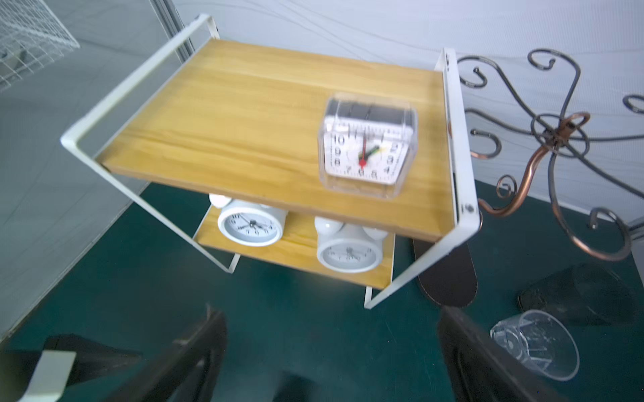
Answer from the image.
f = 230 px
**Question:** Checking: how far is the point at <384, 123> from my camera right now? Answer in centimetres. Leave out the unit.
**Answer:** 13.2

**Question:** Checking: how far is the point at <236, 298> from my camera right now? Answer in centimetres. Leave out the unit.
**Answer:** 45.0

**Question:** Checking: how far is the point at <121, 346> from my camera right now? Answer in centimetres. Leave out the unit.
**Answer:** 40.3

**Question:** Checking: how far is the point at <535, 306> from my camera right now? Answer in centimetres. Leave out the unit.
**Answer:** 41.2

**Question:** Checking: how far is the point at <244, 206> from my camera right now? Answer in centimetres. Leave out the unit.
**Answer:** 26.0

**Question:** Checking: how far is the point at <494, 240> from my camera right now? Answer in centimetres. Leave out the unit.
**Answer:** 52.7

